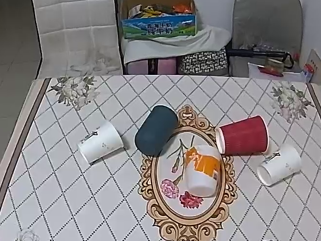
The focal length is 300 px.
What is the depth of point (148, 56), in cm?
134.5
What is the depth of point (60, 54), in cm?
147.3
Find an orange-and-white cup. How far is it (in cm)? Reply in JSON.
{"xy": [201, 169], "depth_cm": 59.2}
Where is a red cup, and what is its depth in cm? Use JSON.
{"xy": [243, 136], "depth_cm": 63.7}
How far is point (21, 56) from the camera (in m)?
2.283
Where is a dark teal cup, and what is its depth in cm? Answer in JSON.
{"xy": [155, 130], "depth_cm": 67.7}
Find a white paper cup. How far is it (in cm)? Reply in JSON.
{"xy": [100, 142], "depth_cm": 66.6}
